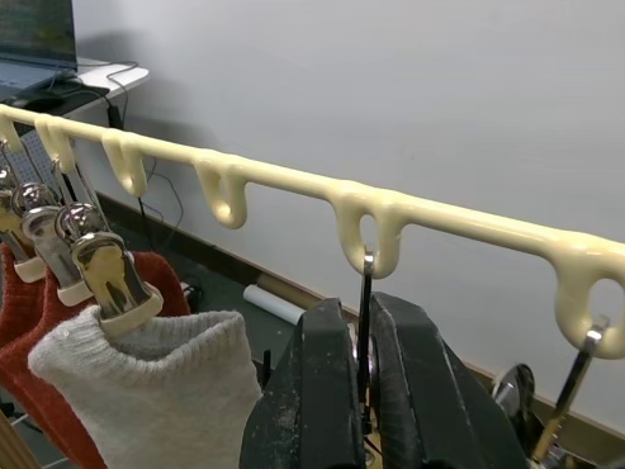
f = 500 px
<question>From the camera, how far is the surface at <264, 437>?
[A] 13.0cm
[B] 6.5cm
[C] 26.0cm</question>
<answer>[B]</answer>
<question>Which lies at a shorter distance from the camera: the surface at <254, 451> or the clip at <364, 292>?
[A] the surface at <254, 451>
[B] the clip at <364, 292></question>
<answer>[A]</answer>
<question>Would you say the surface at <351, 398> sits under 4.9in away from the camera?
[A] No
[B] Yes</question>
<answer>[B]</answer>
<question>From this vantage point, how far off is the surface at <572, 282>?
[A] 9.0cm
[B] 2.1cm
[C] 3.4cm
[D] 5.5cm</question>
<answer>[A]</answer>
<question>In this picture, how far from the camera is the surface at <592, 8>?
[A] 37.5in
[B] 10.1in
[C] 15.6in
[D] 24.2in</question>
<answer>[D]</answer>
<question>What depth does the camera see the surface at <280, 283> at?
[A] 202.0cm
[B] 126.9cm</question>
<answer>[B]</answer>
